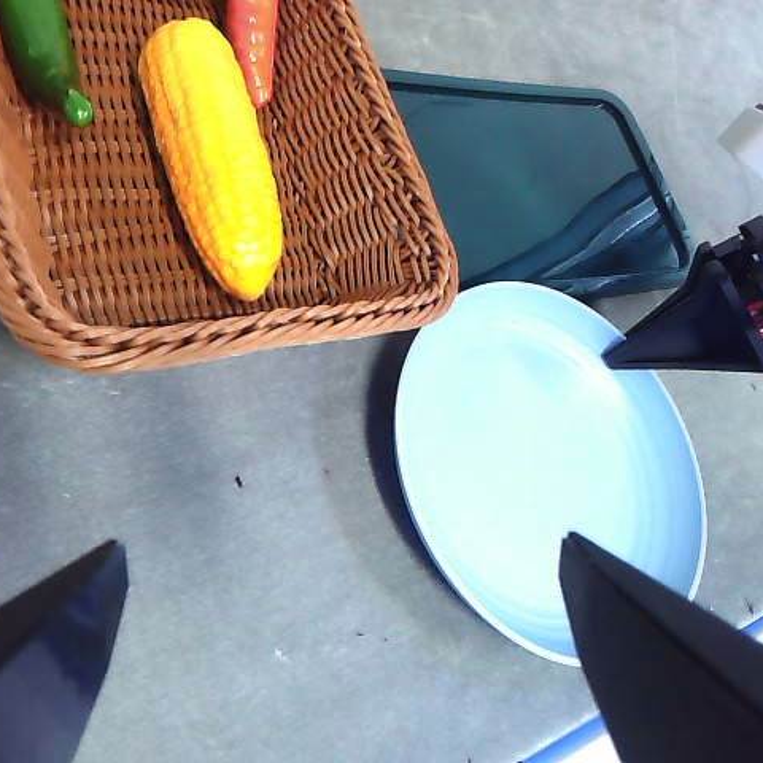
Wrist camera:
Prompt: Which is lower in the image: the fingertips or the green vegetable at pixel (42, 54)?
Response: The fingertips

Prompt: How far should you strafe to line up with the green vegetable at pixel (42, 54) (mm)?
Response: 131 millimeters to the left

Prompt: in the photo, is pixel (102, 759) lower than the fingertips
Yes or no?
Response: Yes

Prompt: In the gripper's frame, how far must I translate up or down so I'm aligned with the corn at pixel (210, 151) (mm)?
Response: 55 millimeters up

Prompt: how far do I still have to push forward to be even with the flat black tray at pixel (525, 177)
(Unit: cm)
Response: 40.0 centimeters

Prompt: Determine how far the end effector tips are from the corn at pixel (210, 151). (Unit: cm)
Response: 23.0 centimeters

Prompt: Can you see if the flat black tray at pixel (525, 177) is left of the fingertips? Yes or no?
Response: No

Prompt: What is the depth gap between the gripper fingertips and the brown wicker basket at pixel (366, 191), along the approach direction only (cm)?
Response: 26.0 centimeters

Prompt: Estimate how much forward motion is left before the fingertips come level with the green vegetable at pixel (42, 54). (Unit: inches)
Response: 9.2 inches

